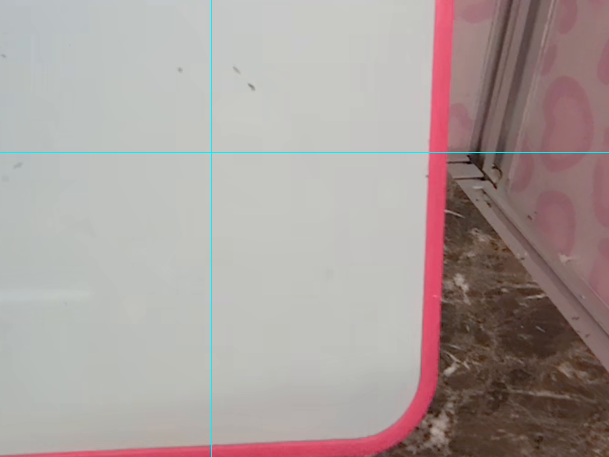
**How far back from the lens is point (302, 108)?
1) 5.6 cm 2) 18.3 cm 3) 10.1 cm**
2)

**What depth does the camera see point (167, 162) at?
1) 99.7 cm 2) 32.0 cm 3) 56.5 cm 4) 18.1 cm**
4)

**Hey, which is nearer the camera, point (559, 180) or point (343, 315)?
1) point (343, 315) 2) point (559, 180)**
1)

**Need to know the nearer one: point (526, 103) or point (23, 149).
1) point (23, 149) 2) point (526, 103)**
1)

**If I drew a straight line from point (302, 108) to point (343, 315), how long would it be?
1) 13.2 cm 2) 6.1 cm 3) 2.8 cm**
2)

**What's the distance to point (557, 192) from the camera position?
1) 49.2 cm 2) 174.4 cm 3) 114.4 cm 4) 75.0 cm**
1)

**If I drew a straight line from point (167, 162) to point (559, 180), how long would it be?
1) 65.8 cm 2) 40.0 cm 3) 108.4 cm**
2)

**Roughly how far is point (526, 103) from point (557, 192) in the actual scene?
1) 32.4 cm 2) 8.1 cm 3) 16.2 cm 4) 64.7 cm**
2)

